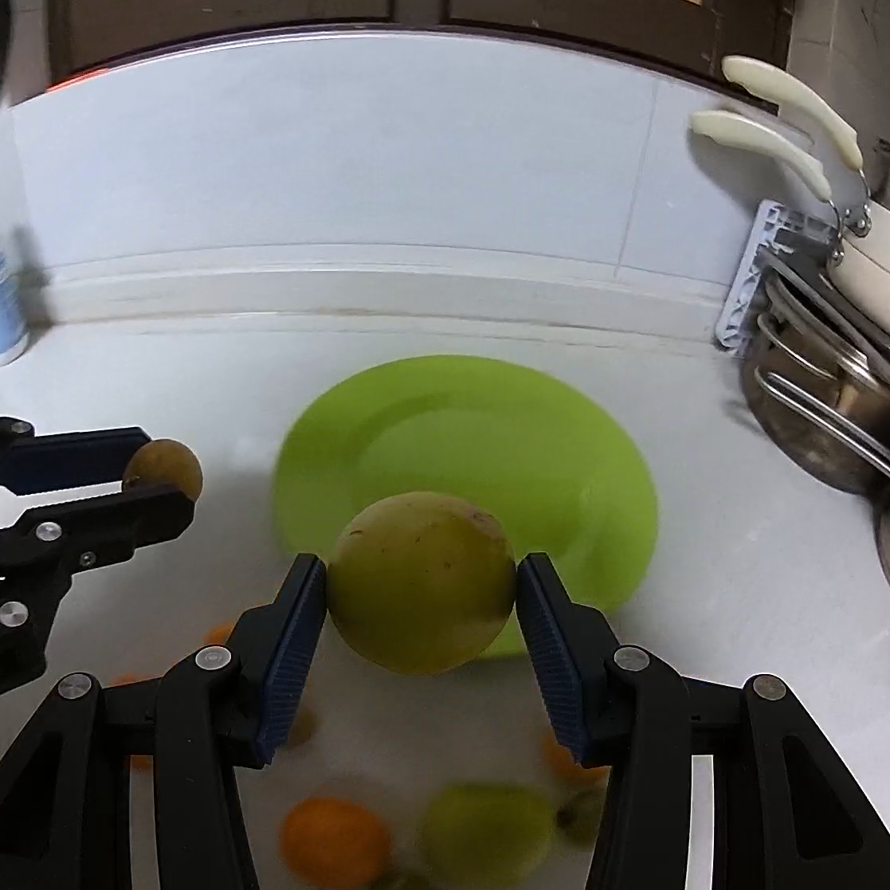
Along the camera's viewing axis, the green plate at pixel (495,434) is 0.322 m out.
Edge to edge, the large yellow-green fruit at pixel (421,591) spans 0.044 m.
